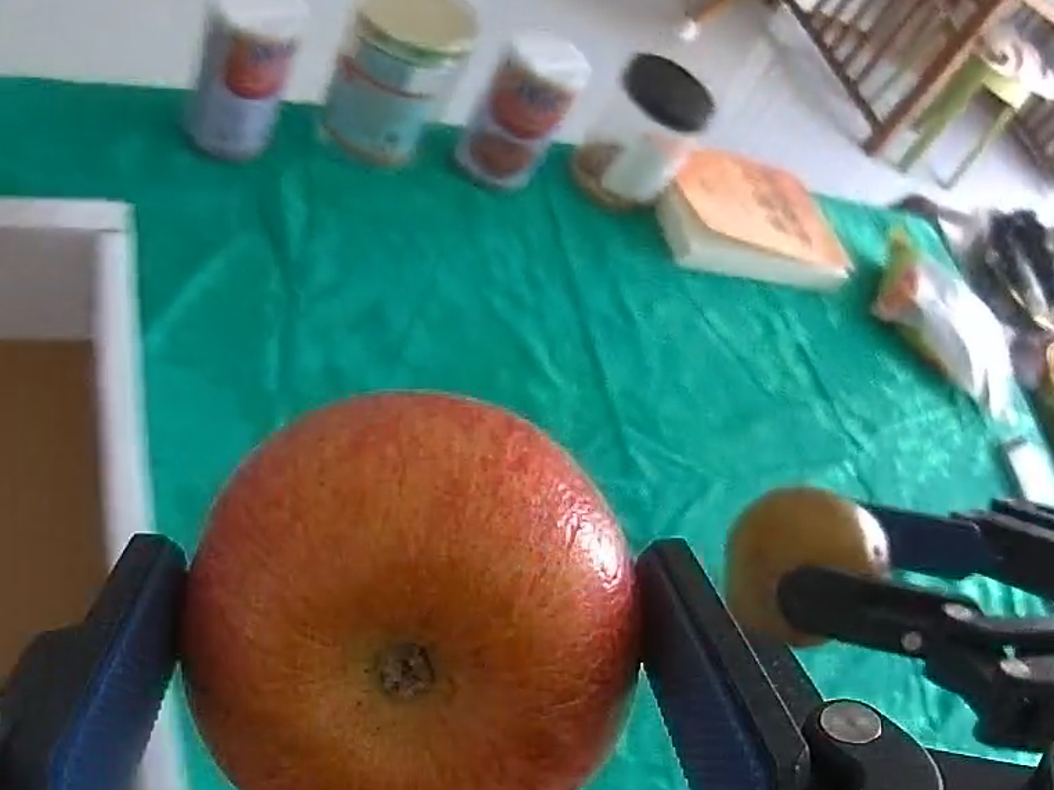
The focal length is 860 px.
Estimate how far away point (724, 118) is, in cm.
192.4
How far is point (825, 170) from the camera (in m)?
1.959
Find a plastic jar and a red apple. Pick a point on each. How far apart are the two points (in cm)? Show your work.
Plastic jar: at (659, 115), depth ≈ 64.7 cm
Red apple: at (412, 621), depth ≈ 9.5 cm
Difference across the image ≈ 28.7 cm
Depth difference = 64.7 − 9.5 = 55.2 cm
Total distance = √(difference across the image² + depth difference²) = √(28.7² + 55.2²) = 62.2 cm
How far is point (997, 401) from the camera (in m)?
0.763
